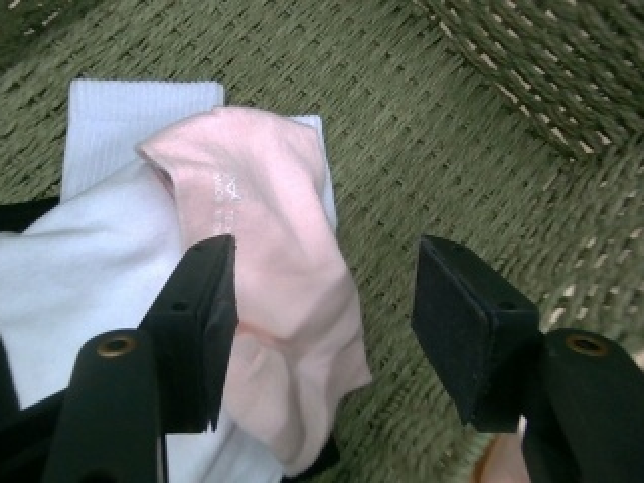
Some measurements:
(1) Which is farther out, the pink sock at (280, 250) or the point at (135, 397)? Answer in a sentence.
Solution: Between the point at (135, 397) and the pink sock at (280, 250), the one that lies farther from the camera is the pink sock at (280, 250).
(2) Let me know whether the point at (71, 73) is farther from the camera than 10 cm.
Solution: Yes
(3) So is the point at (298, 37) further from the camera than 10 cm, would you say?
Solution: Yes
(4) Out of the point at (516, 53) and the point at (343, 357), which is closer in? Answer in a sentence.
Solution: Out of the point at (516, 53) and the point at (343, 357), closest to the camera is the point at (343, 357).
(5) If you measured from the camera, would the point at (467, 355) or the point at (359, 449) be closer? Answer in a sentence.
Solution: In the comparison between the point at (467, 355) and the point at (359, 449), the closer to the camera is the point at (467, 355).
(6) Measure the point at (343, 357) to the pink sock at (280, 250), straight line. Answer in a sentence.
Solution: The pink sock at (280, 250) lies at a distance from the point at (343, 357) of about 6.0 cm.
